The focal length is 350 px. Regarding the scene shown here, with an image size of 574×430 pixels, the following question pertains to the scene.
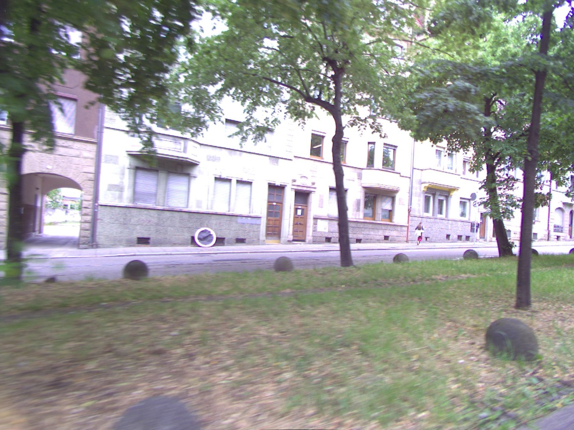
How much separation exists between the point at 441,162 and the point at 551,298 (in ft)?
70.2

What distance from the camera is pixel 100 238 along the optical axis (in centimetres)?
1588

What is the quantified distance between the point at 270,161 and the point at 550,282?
14917 mm

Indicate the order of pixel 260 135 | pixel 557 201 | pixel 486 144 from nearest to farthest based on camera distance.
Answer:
pixel 486 144, pixel 260 135, pixel 557 201

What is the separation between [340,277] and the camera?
717cm

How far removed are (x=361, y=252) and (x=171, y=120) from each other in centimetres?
1065

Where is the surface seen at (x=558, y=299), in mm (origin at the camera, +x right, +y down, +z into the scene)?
(4568, 1369, 5732)

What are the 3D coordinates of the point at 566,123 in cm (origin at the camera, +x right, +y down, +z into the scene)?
(514, -161, 627)

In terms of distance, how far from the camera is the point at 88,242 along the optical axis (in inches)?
616

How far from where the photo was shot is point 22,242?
2.27m

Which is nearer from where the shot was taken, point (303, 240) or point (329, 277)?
point (329, 277)

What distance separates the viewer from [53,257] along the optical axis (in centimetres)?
1192

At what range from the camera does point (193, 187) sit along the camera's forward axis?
17.7 meters

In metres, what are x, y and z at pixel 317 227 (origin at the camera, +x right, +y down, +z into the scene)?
(1.84, 0.73, 21.15)

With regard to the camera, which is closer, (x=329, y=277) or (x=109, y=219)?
(x=329, y=277)

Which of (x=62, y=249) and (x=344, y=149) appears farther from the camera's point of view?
(x=344, y=149)

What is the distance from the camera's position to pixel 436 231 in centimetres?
2600

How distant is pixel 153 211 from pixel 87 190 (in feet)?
9.14

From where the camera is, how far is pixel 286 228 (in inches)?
792

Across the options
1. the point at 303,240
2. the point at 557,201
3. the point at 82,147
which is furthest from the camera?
the point at 557,201

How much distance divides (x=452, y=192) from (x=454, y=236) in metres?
3.31

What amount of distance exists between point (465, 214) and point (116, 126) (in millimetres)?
25252

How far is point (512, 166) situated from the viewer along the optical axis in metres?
11.1
